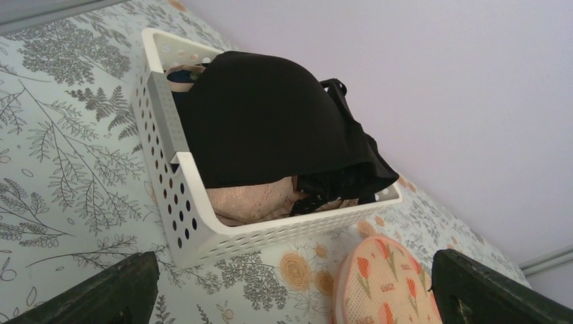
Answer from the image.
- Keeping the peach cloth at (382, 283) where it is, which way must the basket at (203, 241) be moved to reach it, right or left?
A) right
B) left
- A)
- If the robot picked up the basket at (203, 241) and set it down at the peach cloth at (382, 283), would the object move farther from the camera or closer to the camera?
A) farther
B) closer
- A)
